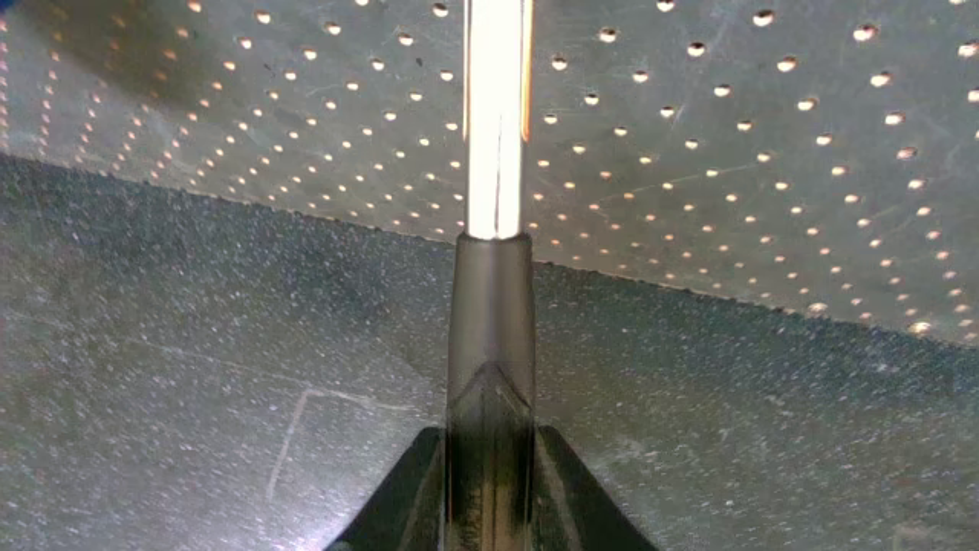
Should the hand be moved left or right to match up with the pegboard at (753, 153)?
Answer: Going by the photo, right.
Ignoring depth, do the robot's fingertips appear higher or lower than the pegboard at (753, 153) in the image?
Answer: The robot's fingertips are lower in the image.
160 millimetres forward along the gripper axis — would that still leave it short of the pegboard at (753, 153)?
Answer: No.
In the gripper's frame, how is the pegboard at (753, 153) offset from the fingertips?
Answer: You'd move 91 millimetres right, 30 millimetres up and 104 millimetres forward.
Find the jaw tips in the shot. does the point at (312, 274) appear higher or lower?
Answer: The point at (312, 274) is higher in the shot.
